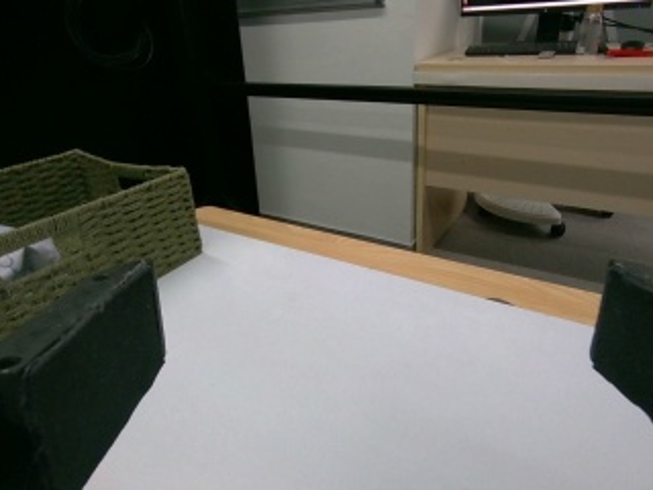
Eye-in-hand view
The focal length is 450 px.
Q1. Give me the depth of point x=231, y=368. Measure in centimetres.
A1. 40.3 centimetres from the camera.

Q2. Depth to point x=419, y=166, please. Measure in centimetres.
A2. About 158.0 centimetres from the camera.

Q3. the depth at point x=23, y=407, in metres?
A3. Depth: 0.059 metres.

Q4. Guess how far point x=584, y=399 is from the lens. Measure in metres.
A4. That's 0.340 metres.

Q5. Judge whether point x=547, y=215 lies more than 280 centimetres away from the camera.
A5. no

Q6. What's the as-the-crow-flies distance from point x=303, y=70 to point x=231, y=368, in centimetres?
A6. Approximately 146.3 centimetres.

